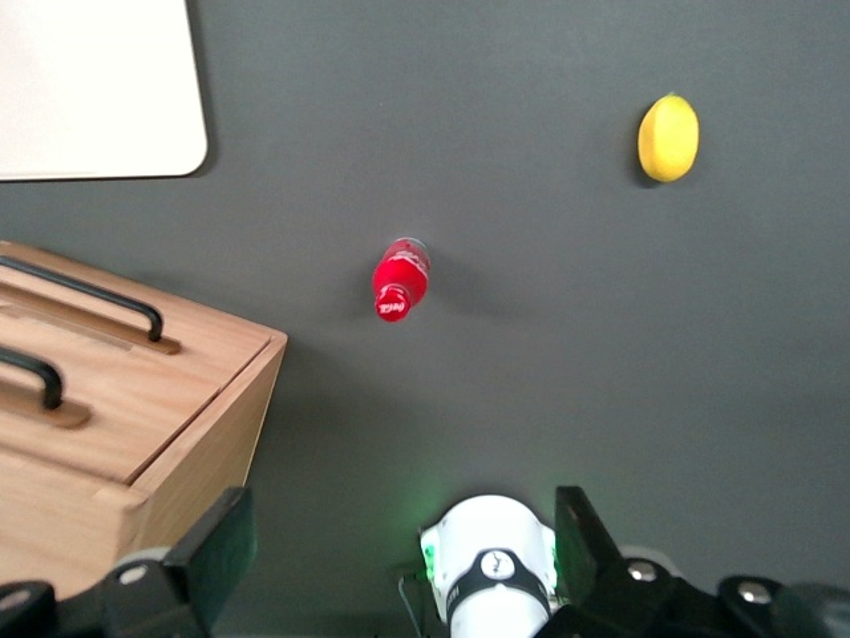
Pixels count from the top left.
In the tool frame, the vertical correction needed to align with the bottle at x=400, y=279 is 0.051 meters up.
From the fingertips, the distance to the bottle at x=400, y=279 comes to 0.297 meters.
